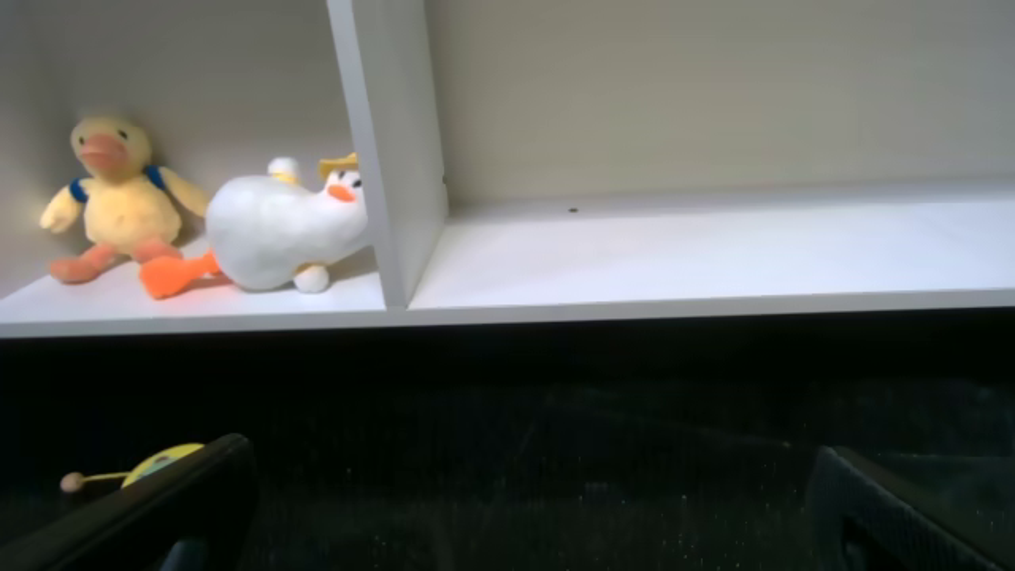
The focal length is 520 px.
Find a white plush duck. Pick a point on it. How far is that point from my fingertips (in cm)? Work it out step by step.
Where the fingertips would meet: at (506, 450), depth ≈ 9.9 cm
White plush duck: at (287, 229), depth ≈ 32.9 cm
Ahead = object depth - fingertip depth = 32.9 - 9.9 = 23.0 cm
Right of the fingertips ≈ -13.8 cm
Down from the fingertips ≈ -6.9 cm
Straight-line distance = sqrt(ahead^2 + right^2 + down^2) = sqrt(23.0^2 + (-13.8)^2 + (-6.9)^2) = 27.7 cm
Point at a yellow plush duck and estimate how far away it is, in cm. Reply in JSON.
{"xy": [132, 216], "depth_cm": 40.9}
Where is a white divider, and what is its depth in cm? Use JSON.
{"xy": [378, 26], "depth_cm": 28.5}
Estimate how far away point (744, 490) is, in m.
0.290
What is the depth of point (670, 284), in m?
0.325
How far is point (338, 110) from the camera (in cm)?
43.9
